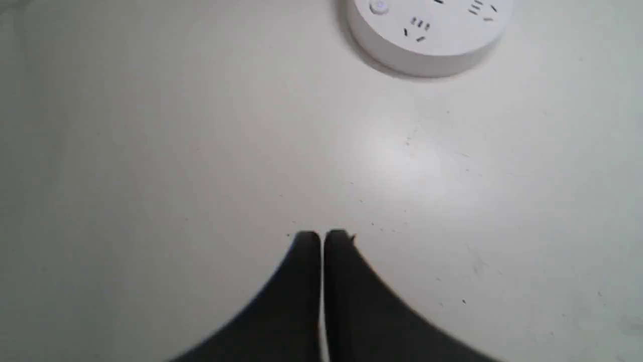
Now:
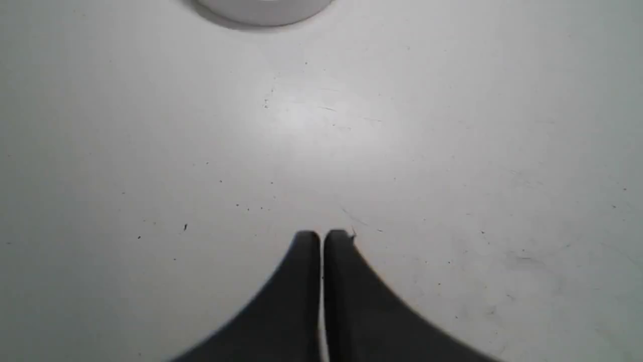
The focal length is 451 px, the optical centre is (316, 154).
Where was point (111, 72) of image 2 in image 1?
[285, 97]
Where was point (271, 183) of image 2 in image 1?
[405, 212]
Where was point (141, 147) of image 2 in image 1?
[301, 162]
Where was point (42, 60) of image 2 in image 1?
[234, 80]
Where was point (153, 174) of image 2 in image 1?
[308, 186]
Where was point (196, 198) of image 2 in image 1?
[340, 213]
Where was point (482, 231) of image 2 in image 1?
[600, 295]
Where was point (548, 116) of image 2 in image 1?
out of view
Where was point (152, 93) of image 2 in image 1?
[315, 119]
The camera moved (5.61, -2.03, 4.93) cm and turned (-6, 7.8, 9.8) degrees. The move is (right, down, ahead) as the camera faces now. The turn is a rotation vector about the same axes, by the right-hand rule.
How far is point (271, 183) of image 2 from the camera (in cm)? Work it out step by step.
Same point in image 1: (405, 212)
Lens distortion: small
With the camera's turn undone = (405, 212) rotated by (6, -7.8, -9.8) degrees = (347, 154)
Shift in x = 347 - 271 = 76 px
Pixels from centre = 347 - 316 = 31 px
Depth = (focal length * move right - pixels from centre * move ahead) / shift = (451 * 5.61 - 31 * 4.93) / 76 = (2530.11 - 152.83) / 76 = 2377.28 / 76 = 31.3 cm
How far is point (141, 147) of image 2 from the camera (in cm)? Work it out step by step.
Same point in image 1: (301, 162)
Lens distortion: small
With the camera's turn undone = (301, 162) rotated by (6, -7.8, -9.8) degrees = (237, 122)
Shift in x = 237 - 141 = 96 px
Pixels from centre = 237 - 316 = -79 px
Depth = (focal length * move right - pixels from centre * move ahead) / shift = (451 * 5.61 - (-79) * 4.93) / 96 = (2530.11 - (-389.47)) / 96 = 2919.58 / 96 = 30.4 cm
